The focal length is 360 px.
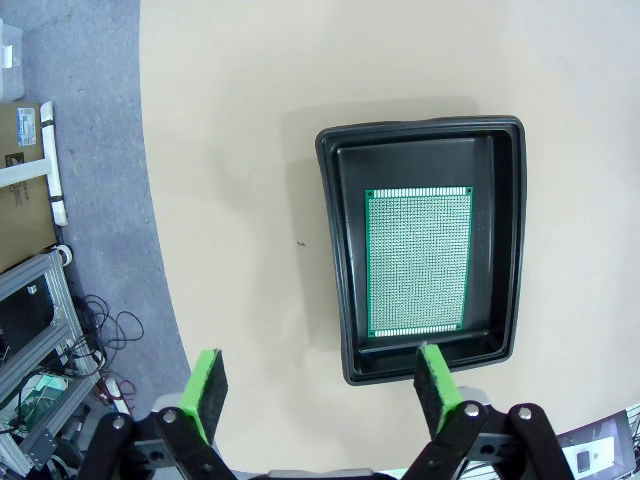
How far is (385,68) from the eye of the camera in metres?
0.221

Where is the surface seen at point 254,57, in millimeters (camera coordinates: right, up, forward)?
(-45, 128, 220)

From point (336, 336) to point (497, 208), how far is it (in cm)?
16.2

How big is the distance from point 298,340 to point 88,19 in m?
1.364

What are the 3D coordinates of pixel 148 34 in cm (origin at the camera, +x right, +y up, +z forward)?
(-13.0, 15.9, 21.8)

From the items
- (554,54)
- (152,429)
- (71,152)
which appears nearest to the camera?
(152,429)

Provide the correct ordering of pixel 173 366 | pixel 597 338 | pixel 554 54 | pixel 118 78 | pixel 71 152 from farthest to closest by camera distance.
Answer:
pixel 173 366, pixel 71 152, pixel 118 78, pixel 597 338, pixel 554 54

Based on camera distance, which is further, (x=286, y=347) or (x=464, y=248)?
(x=286, y=347)

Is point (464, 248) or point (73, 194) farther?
point (73, 194)

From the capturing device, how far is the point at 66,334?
110.7 centimetres

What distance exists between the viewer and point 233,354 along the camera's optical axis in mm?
296

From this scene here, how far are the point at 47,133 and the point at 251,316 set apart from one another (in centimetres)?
129.2

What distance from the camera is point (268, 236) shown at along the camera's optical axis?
0.858ft

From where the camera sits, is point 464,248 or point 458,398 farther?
point 464,248

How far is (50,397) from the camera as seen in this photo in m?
1.220

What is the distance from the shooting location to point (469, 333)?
11.09 inches

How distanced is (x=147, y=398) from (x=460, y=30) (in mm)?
1733

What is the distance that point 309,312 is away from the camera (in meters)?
0.281

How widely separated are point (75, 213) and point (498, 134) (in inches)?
55.26

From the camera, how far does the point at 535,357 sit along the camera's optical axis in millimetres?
295

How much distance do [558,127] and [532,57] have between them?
0.058 m

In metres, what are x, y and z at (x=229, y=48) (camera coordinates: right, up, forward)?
(-0.063, 0.135, 0.218)

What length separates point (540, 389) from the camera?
309 millimetres
